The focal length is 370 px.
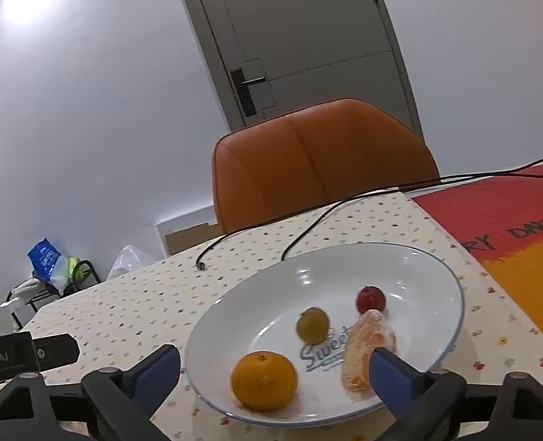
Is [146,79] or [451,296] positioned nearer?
[451,296]

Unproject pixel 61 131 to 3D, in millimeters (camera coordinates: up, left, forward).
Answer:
(505, 1109, 1703)

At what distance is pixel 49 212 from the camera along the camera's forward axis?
72.09 inches

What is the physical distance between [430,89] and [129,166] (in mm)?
1472

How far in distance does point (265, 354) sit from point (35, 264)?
1.907m

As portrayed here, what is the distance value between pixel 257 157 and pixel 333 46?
3.859ft

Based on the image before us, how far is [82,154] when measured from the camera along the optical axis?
5.726 ft

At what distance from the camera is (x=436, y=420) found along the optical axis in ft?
0.206

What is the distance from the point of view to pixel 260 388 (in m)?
0.210

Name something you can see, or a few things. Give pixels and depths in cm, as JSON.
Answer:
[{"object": "small red fruit", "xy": [370, 299], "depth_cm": 28.0}, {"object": "white plate", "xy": [410, 283], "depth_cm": 28.3}, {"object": "peeled citrus segment", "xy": [361, 347], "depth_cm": 23.2}, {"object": "yellow-green fruit", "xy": [312, 324], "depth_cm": 27.2}]

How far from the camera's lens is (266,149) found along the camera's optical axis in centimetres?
73.4

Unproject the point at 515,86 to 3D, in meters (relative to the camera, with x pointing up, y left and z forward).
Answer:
(0.404, -0.686, 0.835)

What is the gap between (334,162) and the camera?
0.768 meters

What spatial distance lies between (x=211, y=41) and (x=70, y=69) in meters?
0.759

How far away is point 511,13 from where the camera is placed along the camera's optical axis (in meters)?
0.699

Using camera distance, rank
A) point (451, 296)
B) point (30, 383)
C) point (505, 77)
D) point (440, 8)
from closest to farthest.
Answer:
1. point (30, 383)
2. point (451, 296)
3. point (505, 77)
4. point (440, 8)

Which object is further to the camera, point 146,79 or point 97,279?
point 97,279

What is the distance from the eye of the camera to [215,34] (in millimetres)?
1583
